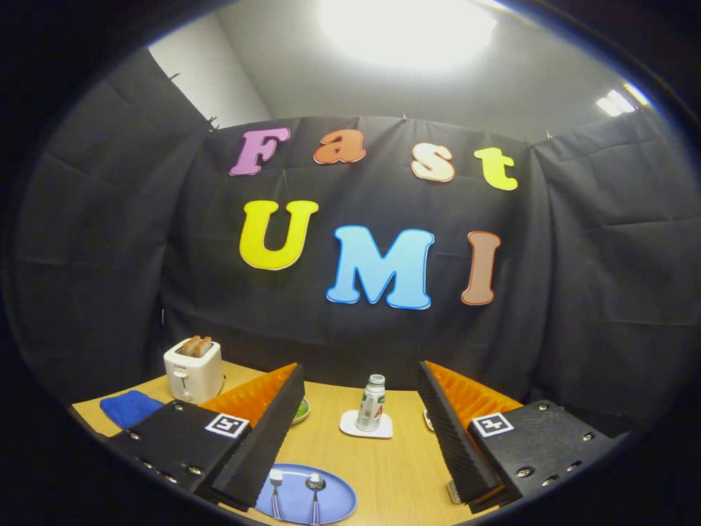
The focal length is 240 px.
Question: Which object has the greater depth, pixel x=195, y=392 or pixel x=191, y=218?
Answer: Pixel x=191, y=218

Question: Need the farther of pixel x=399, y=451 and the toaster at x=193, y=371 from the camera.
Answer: The toaster at x=193, y=371

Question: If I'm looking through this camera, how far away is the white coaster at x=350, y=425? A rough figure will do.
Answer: 47 centimeters

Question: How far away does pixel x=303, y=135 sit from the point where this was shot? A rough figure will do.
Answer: 103 centimeters

